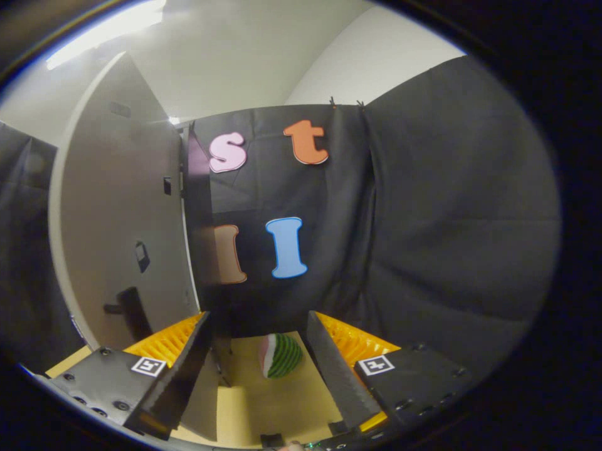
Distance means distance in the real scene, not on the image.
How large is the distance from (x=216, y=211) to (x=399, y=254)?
2.581ft

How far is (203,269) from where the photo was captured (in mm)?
479

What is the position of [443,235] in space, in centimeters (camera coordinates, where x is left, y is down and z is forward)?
(-48.4, 3.0, 57.2)

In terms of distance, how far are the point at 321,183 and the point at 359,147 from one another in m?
0.270

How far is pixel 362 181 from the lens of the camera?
846mm

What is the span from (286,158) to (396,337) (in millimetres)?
1025

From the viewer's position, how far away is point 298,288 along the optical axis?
0.870m

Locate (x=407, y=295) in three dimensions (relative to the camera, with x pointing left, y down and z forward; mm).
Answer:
(-440, 311, 703)

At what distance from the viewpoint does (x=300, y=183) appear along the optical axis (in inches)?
33.69

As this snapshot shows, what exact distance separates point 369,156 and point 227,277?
2.900 ft

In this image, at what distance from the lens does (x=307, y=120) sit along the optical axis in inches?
33.65

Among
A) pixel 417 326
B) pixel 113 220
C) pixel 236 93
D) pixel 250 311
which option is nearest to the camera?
pixel 113 220

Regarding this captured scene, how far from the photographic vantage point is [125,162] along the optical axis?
173 millimetres

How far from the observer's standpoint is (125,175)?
17.8 cm

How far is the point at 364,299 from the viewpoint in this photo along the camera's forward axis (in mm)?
899

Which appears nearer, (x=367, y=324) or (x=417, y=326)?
(x=417, y=326)

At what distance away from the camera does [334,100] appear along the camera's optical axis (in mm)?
963

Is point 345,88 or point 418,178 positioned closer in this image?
point 418,178

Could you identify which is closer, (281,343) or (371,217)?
(281,343)

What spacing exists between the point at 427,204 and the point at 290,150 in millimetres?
608

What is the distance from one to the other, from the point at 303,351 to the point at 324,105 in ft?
4.267

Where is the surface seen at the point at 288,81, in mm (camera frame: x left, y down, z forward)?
(35, -1602, 1521)

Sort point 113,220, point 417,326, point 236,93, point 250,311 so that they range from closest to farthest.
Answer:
point 113,220, point 417,326, point 250,311, point 236,93
